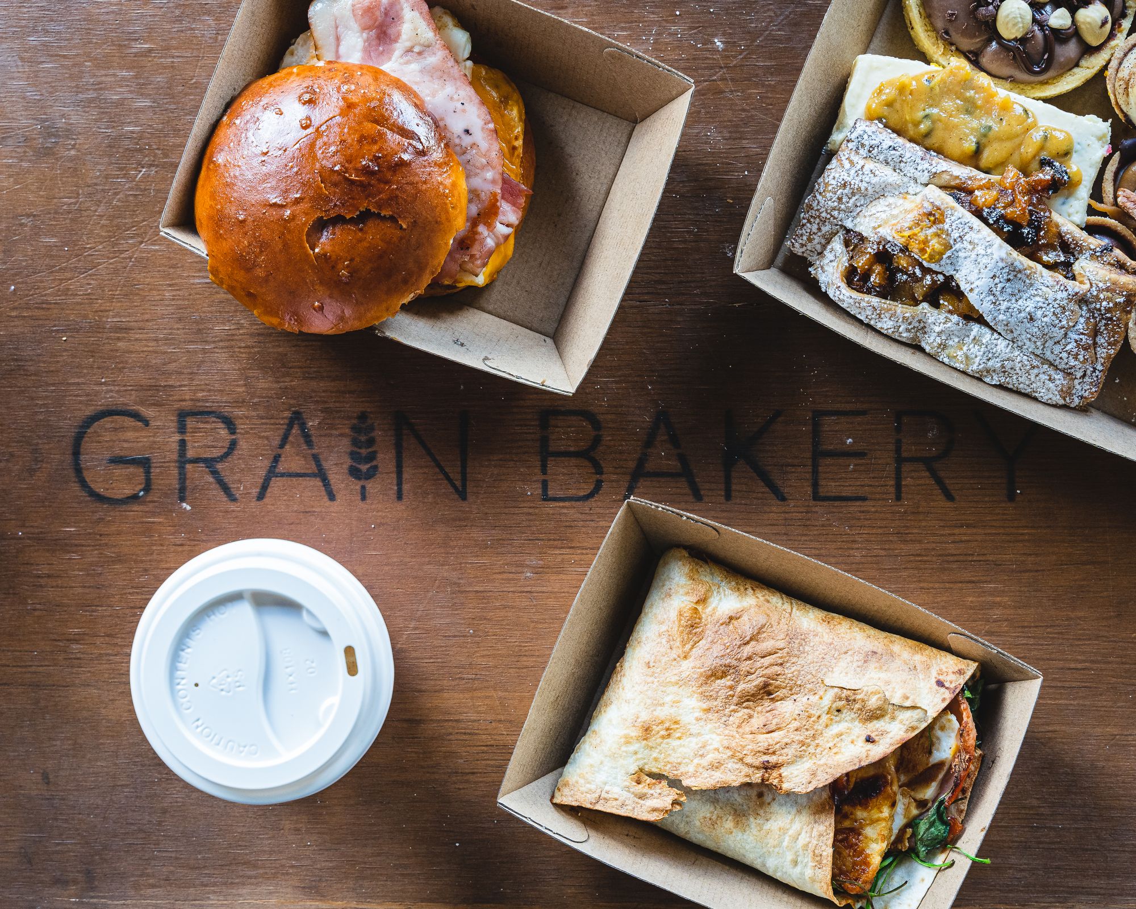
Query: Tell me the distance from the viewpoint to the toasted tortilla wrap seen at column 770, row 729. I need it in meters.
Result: Around 0.402 meters.
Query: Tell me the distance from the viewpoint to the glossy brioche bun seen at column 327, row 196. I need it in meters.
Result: Around 0.382 meters.
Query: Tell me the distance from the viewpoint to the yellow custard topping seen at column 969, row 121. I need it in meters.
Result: Around 0.431 meters.
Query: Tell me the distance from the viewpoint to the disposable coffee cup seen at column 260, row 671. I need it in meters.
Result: Around 0.406 meters.
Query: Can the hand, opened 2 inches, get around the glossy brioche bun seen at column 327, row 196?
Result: No.
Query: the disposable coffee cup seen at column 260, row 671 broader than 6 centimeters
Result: Yes.
